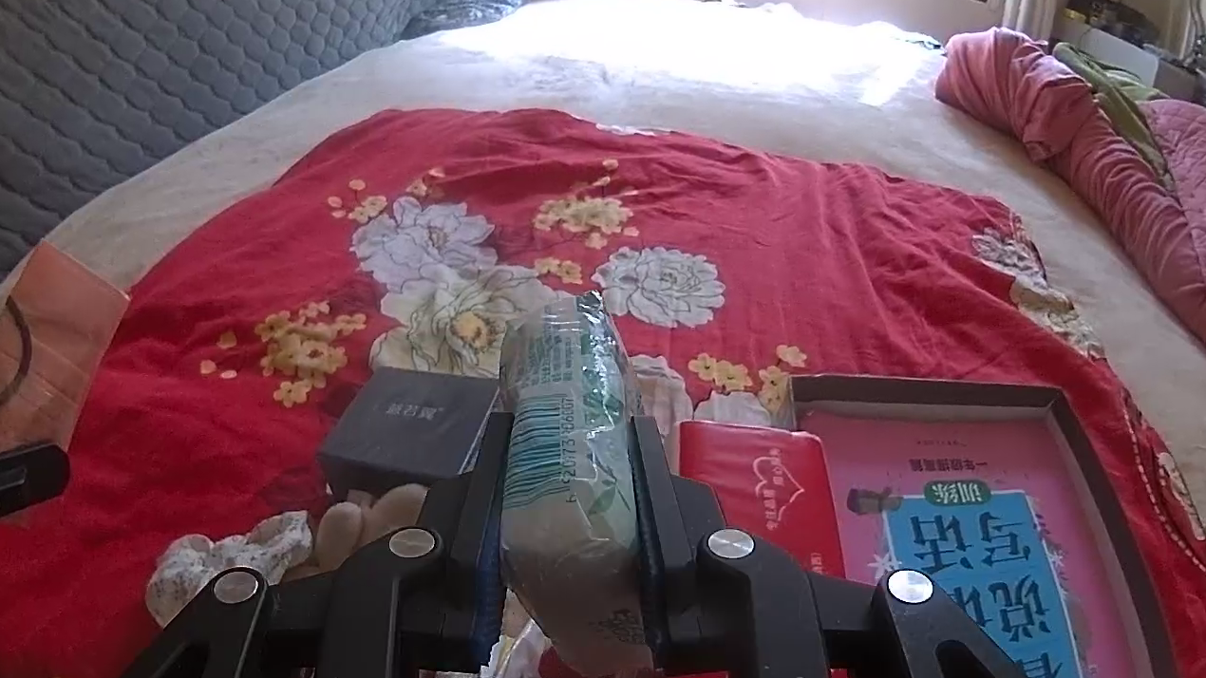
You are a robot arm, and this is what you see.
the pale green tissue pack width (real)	0.9 inches.
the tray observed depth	10.3 inches.
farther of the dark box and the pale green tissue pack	The dark box.
